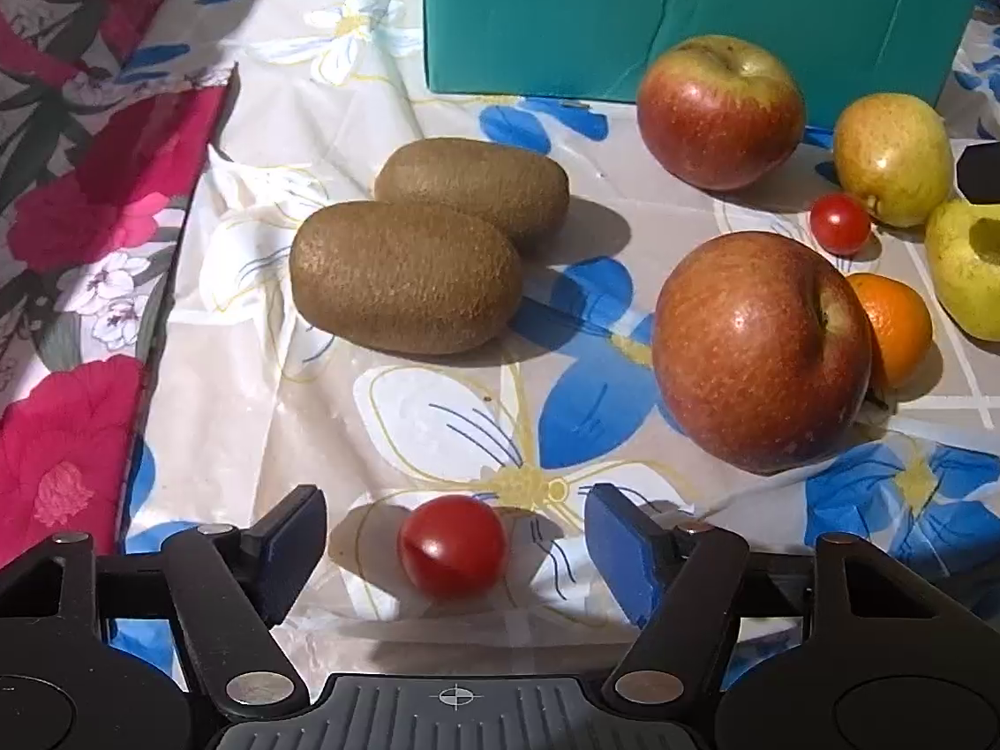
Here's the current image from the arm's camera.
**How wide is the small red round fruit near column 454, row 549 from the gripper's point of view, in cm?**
Best guess: 2.6 cm.

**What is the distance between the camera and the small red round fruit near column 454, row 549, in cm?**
Somewhere near 15.1 cm.

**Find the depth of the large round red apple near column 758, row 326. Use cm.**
It's about 15.3 cm away.

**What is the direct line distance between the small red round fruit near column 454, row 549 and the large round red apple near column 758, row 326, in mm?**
The distance is about 93 mm.

